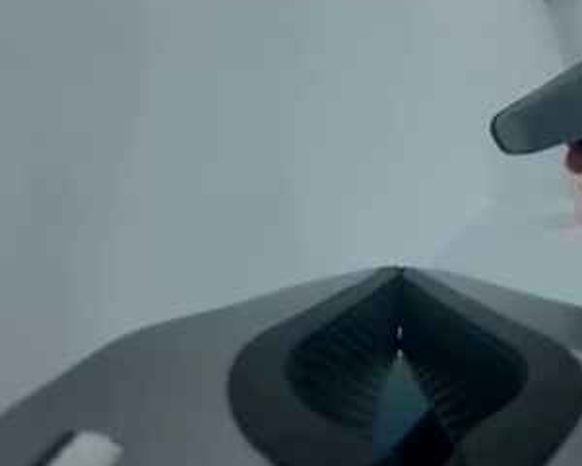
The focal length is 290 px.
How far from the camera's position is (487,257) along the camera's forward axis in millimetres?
489

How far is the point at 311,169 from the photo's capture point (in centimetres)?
44.3

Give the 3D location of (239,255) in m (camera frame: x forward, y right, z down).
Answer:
(0.403, -0.065, 0.029)

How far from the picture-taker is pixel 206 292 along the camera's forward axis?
1.269 ft

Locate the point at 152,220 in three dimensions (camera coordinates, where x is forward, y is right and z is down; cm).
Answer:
(35.0, -15.6, -0.8)

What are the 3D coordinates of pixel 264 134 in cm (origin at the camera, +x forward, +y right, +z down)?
(40.5, -4.1, -13.1)

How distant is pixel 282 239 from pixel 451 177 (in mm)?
419

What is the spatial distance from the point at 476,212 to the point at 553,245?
10.13 inches

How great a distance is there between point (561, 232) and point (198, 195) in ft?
2.004

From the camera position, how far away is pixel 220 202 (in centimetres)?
38.6

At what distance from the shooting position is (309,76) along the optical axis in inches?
16.57

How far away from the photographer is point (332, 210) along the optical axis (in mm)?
468

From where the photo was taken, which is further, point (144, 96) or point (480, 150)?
point (480, 150)

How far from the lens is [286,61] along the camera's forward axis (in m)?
0.401

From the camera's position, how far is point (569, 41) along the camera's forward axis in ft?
2.820

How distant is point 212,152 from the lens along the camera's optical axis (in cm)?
37.5

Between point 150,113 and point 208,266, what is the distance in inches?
7.44

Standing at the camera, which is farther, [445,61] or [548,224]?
[445,61]

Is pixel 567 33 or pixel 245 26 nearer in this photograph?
pixel 245 26

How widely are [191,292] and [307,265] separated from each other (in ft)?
0.532

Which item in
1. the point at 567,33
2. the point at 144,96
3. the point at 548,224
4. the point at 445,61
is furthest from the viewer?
the point at 567,33

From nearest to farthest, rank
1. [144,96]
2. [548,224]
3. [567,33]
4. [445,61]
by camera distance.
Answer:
[144,96] → [548,224] → [445,61] → [567,33]

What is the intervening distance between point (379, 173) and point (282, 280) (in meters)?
0.245
